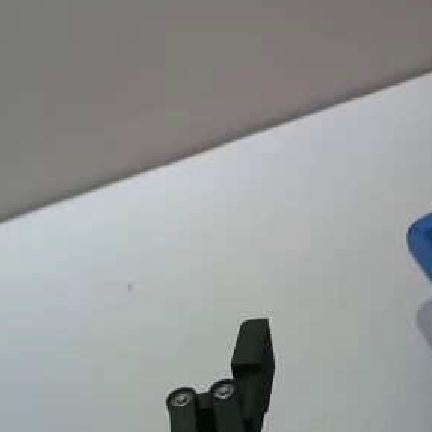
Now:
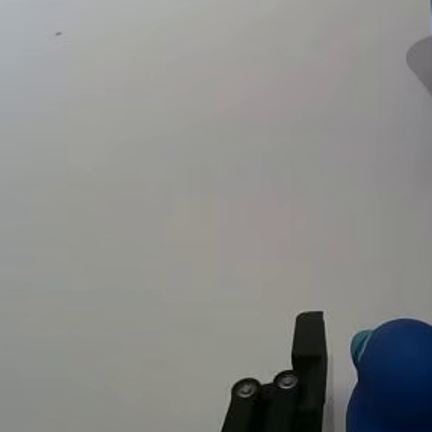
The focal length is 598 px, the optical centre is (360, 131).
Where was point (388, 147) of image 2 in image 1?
[399, 408]
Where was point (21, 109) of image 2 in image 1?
[102, 367]
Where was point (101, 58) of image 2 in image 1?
[167, 317]
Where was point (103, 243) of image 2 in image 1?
out of view
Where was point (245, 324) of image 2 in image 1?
out of view
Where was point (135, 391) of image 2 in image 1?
out of view
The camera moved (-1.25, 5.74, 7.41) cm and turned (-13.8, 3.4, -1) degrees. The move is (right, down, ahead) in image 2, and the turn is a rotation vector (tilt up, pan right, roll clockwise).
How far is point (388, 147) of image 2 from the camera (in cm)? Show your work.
Same point in image 1: (399, 408)
Lens distortion: small
Without the rotation = (399, 408) rotated by (13.8, -3.4, 1) degrees = (358, 248)
Parallax in y = 248 - 147 = 101 px
Pixels from centre = 248 - 131 = 117 px
Depth = (focal length · move down - pixels from centre · move ahead) / parallax = (598 · 5.74 - 117 · 7.41) / 101 = (3432.52 - 866.97) / 101 = 2565.55 / 101 = 25.4 cm
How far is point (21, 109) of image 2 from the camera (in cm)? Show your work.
Same point in image 1: (102, 367)
Lens distortion: small
Without the rotation = (102, 367) rotated by (13.8, -3.4, 1) degrees = (73, 212)
Parallax in y = 212 - 109 = 103 px
Pixels from centre = 212 - 131 = 81 px
Depth = (focal length · move down - pixels from centre · move ahead) / parallax = (598 · 5.74 - 81 · 7.41) / 103 = (3432.52 - 600.21) / 103 = 2832.31 / 103 = 27.5 cm
